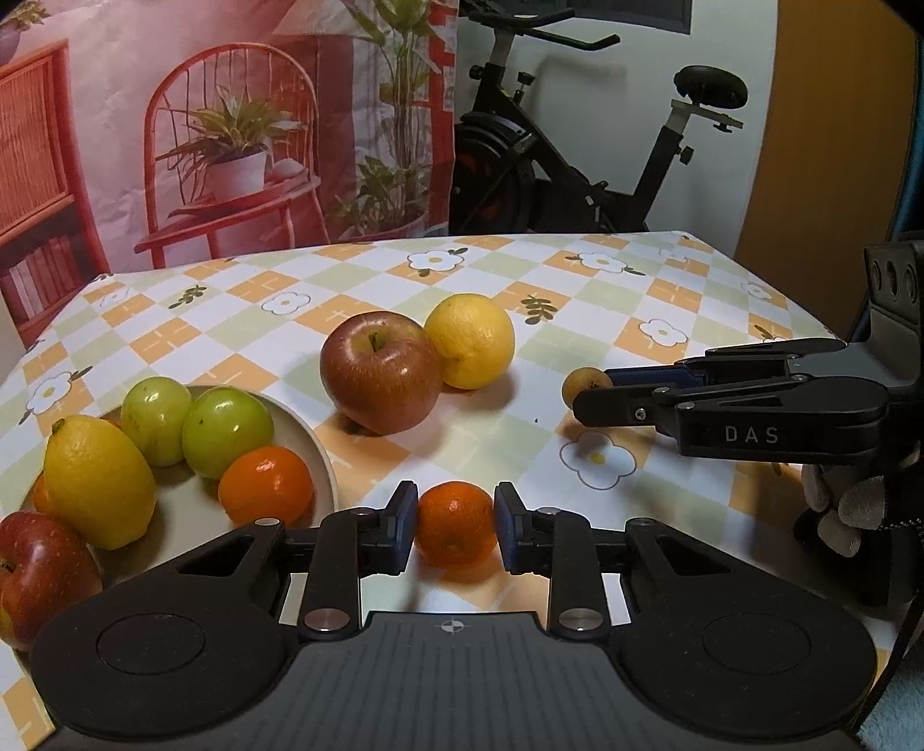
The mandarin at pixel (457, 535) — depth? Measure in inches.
5.7 inches
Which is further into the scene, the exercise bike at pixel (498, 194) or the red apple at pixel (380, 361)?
the exercise bike
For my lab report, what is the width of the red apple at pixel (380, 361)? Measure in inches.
2.2 inches
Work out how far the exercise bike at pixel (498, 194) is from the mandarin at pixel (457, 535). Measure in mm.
1342 millimeters
